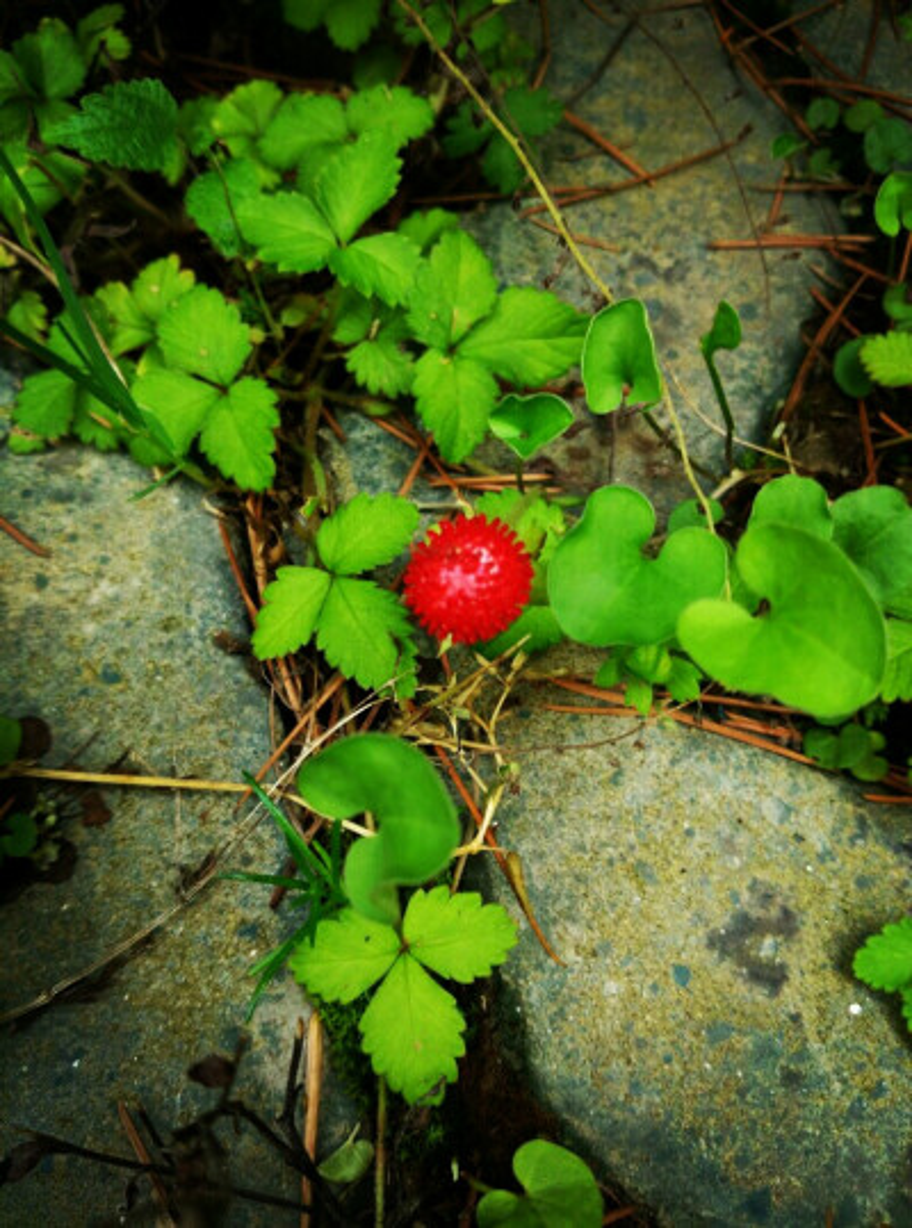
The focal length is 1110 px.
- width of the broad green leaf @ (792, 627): 0.7 inches
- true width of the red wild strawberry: 0.4 inches
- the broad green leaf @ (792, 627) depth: 3.8 inches
